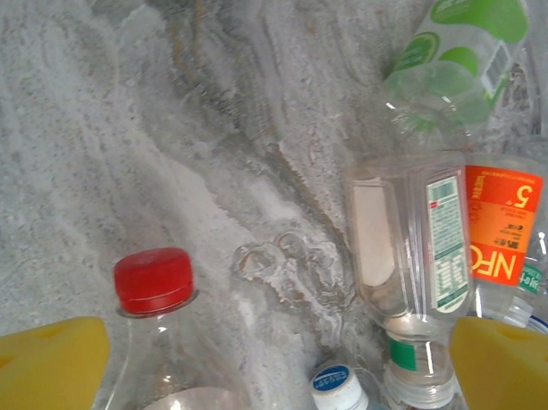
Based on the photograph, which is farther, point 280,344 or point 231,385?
point 280,344

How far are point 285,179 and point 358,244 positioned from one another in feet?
0.206

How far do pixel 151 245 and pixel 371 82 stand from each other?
0.576ft

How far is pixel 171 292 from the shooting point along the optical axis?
0.131 m

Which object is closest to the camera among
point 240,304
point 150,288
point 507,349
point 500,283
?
point 507,349

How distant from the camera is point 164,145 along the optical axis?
171 mm

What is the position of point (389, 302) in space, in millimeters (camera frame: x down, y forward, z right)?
(58, 209, 69)

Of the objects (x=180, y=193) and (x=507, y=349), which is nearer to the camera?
(x=507, y=349)

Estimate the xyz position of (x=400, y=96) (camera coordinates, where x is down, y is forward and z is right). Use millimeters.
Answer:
(-68, 218, 79)

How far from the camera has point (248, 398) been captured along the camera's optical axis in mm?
203

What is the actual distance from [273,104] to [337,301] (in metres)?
0.134

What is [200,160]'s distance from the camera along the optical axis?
18.0 centimetres

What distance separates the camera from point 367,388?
0.254 meters

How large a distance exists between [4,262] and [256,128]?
0.431 ft

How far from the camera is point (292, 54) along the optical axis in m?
0.204

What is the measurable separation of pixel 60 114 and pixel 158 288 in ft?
0.284

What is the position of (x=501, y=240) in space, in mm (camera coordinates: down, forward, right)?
(24, 231, 151)

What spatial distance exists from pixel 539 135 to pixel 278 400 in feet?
1.204

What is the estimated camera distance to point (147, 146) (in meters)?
0.167

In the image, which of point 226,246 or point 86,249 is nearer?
point 86,249

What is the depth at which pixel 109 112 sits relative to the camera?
0.157 metres

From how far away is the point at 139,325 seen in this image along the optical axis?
0.135m

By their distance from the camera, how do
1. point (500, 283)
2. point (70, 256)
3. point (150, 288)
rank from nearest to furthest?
point (150, 288) < point (70, 256) < point (500, 283)
